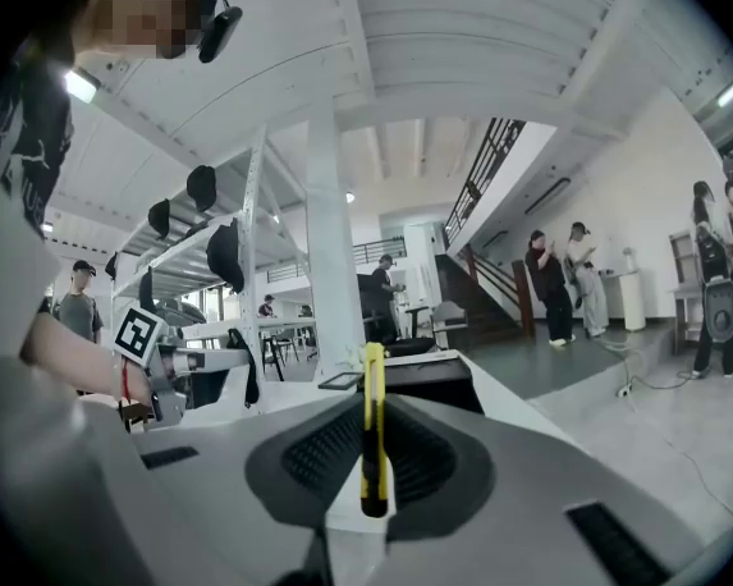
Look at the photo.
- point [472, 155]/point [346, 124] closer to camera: Point [346, 124].
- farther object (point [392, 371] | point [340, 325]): Point [340, 325].
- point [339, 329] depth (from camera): 101 cm.
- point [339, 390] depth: 56 cm.
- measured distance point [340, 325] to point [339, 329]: 2 cm.
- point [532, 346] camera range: 203 cm.
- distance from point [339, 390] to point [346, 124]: 193 cm.
